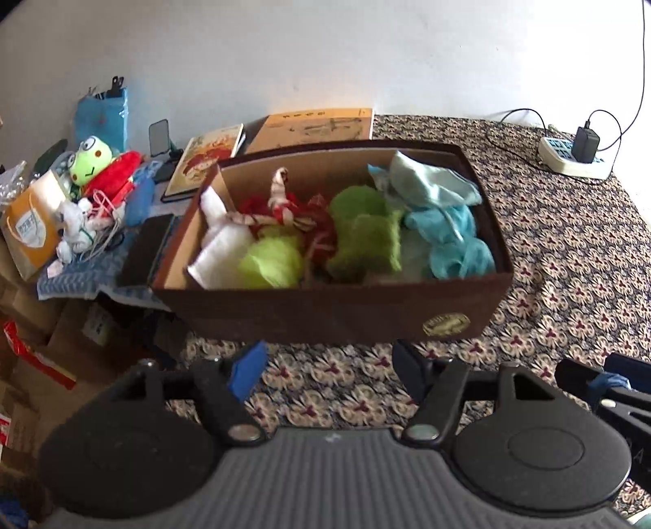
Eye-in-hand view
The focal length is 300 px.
Prompt: dist the brown cardboard box at pixel <325, 309> to the white cloth at pixel <221, 248>? (in cm)
Response: 14.2 centimetres.

Prompt: which is nearer, the patterned tablecloth at pixel <570, 260> or the power strip at pixel <570, 161>
Response: The patterned tablecloth.

Prompt: Say which is more distant from the camera: the brown cardboard box at pixel <325, 309> or the white cloth at pixel <221, 248>.
Response: The white cloth.

Prompt: Which is nearer to the camera, would you say: the surface at <169, 255> or the frog plush at pixel <92, 156>?
Response: The surface at <169, 255>.

Prompt: Give the 3D distance separating the power strip at pixel <570, 161> and the patterned tablecloth at pixel <570, 260>. (in cm)
Response: 24.4 centimetres.

